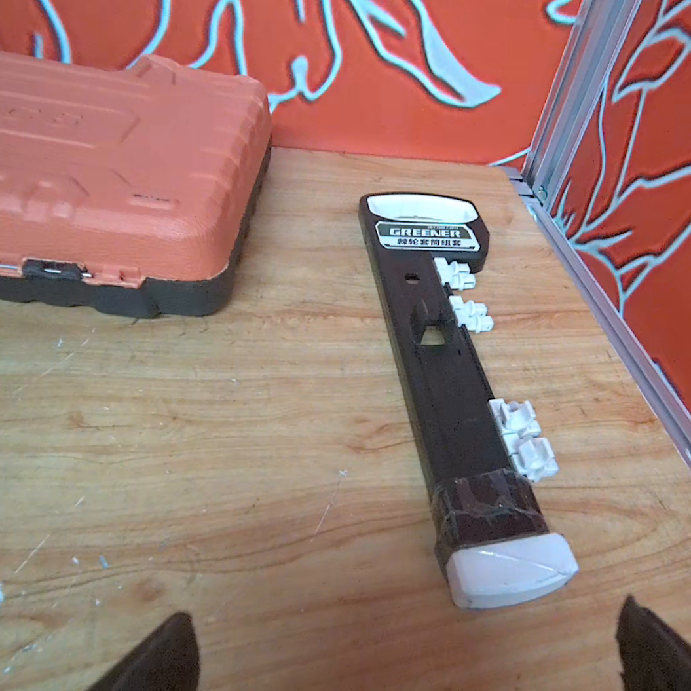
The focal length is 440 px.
**Question:** Do we move right or left to line up with the black socket rail near x=447, y=380? Tell me briefly.
**Answer:** I'm going with right.

**Question:** Determine the axial distance between the fingertips and the black socket rail near x=447, y=380. Tell me briefly.
**Answer:** 14.4 centimetres ahead.

